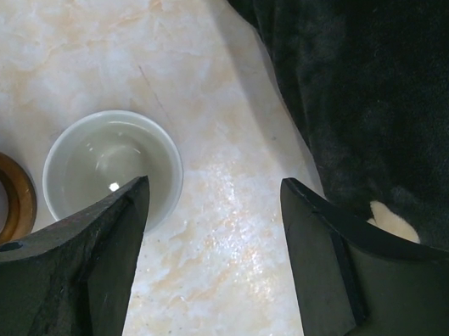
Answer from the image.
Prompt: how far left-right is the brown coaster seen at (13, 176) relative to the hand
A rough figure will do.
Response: 17 cm to the left, roughly.

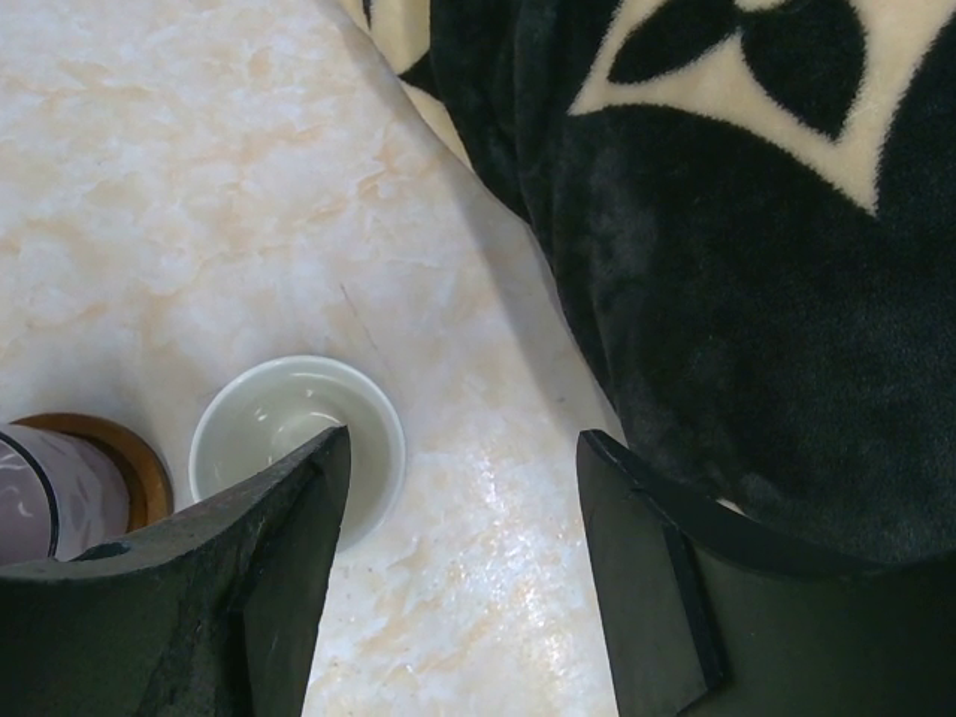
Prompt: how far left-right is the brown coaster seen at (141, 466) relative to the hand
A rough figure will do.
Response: 17 cm to the left, roughly.

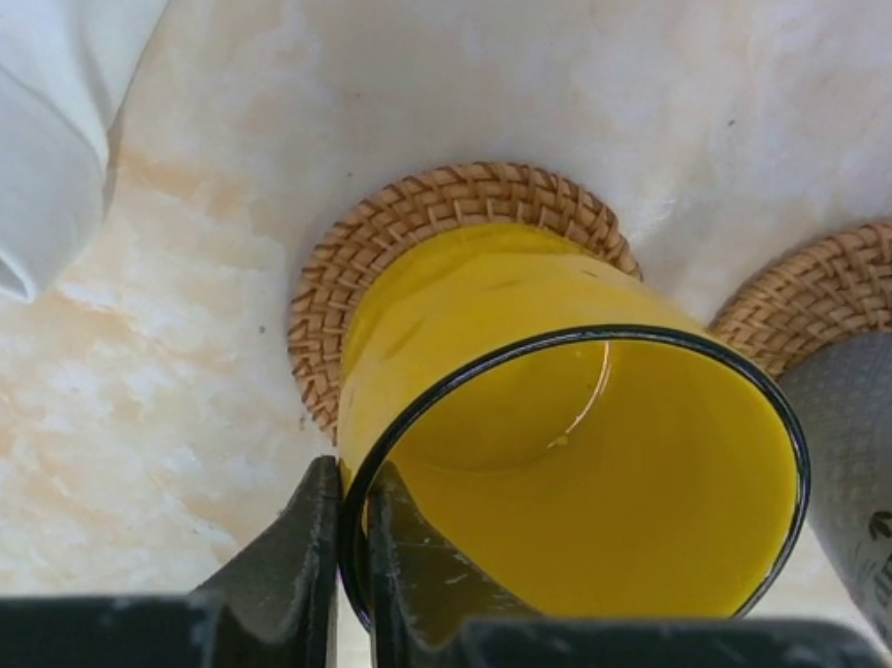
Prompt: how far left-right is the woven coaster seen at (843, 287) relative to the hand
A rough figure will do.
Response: 14 cm to the right, roughly.

